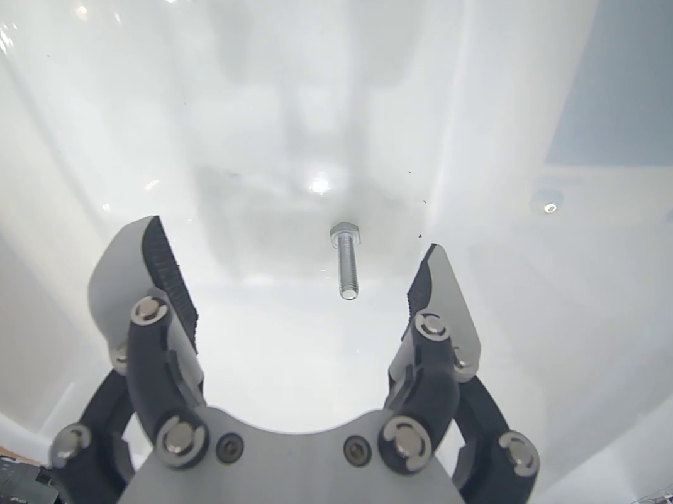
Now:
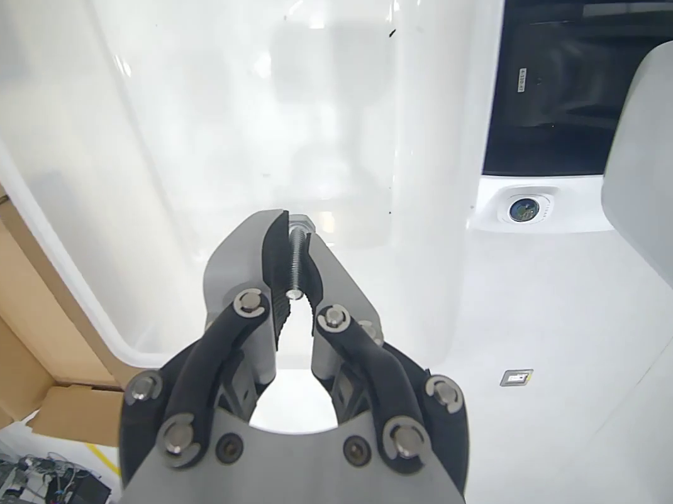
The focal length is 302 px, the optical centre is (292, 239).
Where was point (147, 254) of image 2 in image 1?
[81, 272]
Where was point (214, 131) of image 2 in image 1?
[147, 107]
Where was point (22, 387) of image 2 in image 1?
out of view
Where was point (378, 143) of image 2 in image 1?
[410, 135]
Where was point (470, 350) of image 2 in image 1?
hidden
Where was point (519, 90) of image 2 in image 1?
hidden
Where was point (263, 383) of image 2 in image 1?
on the gripper
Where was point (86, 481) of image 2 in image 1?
hidden
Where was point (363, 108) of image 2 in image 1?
[391, 76]
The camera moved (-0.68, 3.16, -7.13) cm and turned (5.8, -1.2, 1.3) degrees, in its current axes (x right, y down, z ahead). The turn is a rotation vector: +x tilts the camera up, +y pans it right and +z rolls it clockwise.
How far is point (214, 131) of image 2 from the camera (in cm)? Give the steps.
In image 1: (147, 107)
Lens distortion: small
With the camera's turn undone = (147, 107) rotated by (-5.8, 1.2, -1.3) degrees = (157, 146)
Disparity in x = 157 - 214 = -57 px
Pixels from centre = 157 - 292 = -135 px
Depth = (focal length * move right - pixels from centre * move ahead) / disparity = (302 * (-0.68) - (-135) * (-7.13)) / (-57) = (-205.36 - 962.55) / (-57) = -1167.91 / (-57) = 20.5 cm
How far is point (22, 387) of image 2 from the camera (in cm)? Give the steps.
In image 1: out of view, so can't triangulate
Depth: about 38.5 cm
